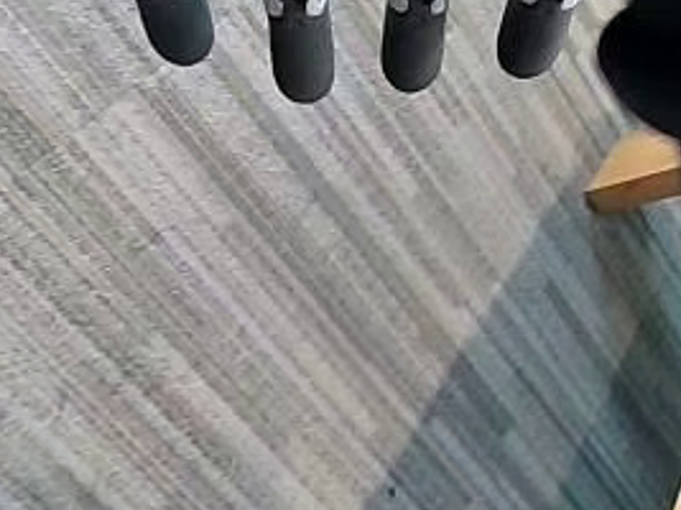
the surface at (552,121) distance from viewpoint (cm): 91.6
nearest to cam (the surface at (677,95)|the surface at (39,442)): surface at (677,95)
dist the surface at (373,146) to the surface at (39,442) (cm): 38.0
depth to the surface at (600,291) (cm): 92.6
the surface at (93,373) depth value (cm): 59.2
distance camera to the surface at (98,95) (cm): 62.1
the surface at (373,146) distance from viewpoint (cm): 75.6
